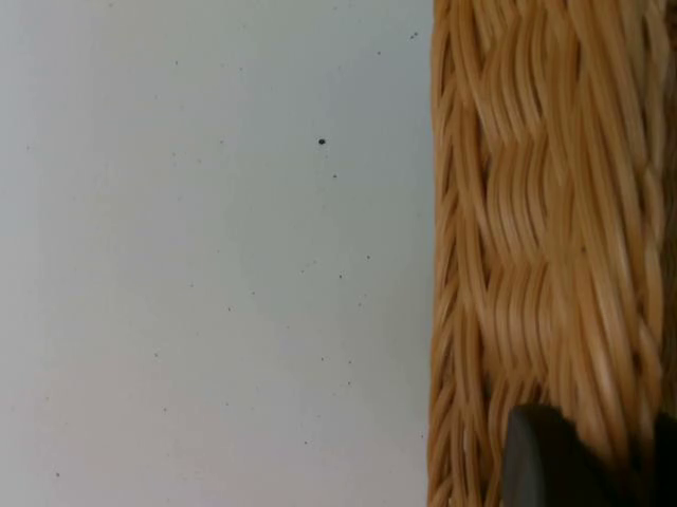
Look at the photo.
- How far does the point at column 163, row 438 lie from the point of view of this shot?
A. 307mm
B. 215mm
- B.
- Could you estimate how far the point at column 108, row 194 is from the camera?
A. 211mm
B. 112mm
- A.
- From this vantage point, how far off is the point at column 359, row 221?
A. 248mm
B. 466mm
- A.
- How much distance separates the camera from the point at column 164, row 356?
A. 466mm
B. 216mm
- B.
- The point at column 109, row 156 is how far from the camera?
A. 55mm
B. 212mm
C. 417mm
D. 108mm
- B.
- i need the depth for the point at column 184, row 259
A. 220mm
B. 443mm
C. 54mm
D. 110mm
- A.
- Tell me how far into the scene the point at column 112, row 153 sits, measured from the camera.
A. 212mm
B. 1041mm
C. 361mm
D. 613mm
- A.
